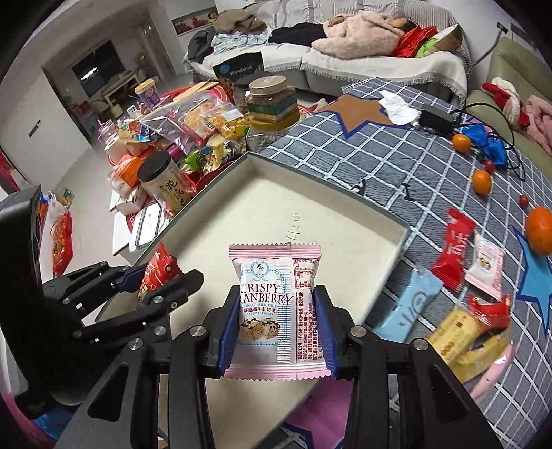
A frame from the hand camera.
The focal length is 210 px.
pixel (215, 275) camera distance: 210 millimeters
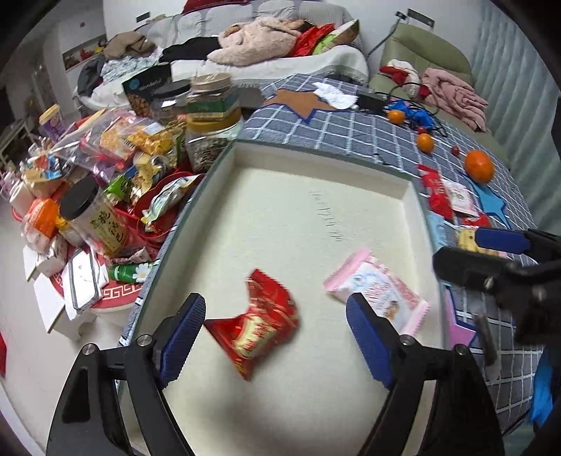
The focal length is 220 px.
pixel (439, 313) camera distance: 121 millimeters
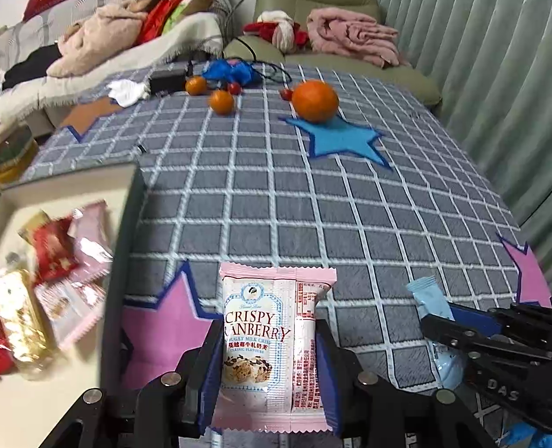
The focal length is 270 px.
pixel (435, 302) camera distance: 184 millimeters
